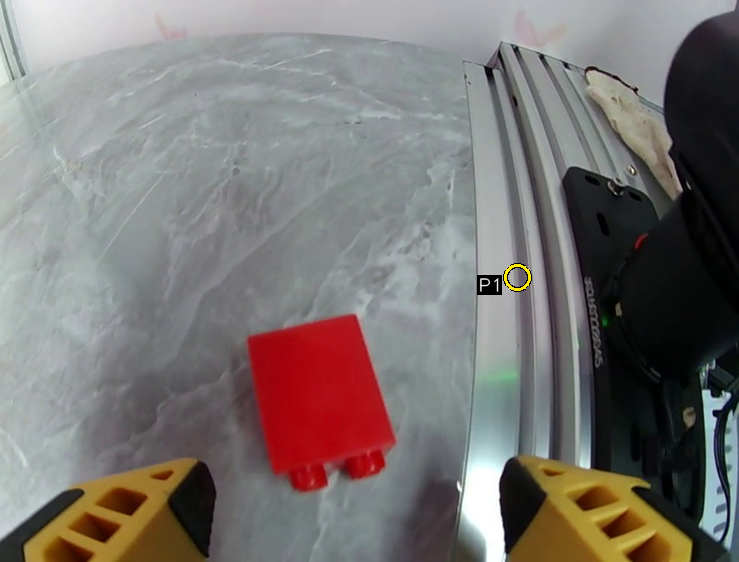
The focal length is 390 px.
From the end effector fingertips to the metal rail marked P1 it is 12.2cm.
